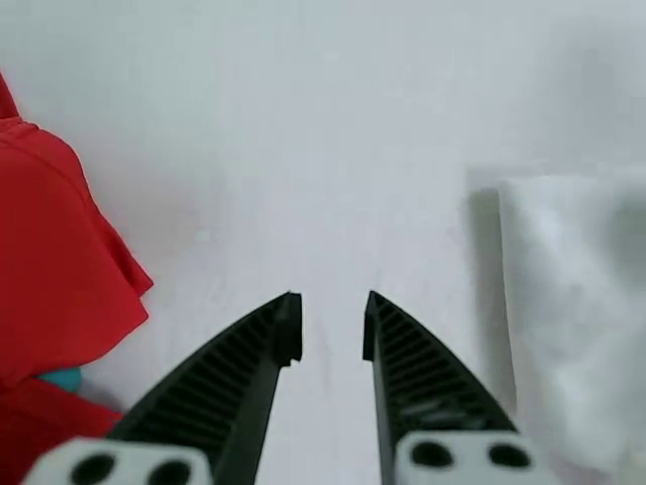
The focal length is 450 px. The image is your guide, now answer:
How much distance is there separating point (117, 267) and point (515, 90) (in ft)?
0.72

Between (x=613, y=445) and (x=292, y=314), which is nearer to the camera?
(x=292, y=314)

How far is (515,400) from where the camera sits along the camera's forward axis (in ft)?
0.72

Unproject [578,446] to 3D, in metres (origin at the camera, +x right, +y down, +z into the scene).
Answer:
(0.121, 0.096, 0.215)

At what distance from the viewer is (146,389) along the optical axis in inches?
8.60

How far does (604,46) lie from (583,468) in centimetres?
21.8

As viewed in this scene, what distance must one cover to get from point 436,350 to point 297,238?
0.442ft

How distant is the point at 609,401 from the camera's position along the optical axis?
0.22 meters

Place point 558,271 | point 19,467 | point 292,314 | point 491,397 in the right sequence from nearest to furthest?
point 491,397 < point 292,314 < point 19,467 < point 558,271

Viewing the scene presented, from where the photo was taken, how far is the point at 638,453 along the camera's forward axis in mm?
215

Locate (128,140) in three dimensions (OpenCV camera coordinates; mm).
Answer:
(-101, -52, 237)

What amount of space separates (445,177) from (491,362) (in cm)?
9.4

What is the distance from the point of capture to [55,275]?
0.19 m

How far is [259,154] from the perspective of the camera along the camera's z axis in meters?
0.24

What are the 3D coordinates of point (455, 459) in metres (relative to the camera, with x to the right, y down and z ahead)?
(0.021, 0.034, 0.072)

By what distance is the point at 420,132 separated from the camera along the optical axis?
24.0cm

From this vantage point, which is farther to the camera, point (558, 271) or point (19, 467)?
point (558, 271)

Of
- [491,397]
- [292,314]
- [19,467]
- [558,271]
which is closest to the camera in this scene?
[491,397]

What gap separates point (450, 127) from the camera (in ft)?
0.79

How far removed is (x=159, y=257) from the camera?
22.8 centimetres

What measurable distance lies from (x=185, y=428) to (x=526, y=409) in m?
0.19

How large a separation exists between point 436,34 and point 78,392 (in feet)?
0.85

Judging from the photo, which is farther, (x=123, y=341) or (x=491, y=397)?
(x=123, y=341)
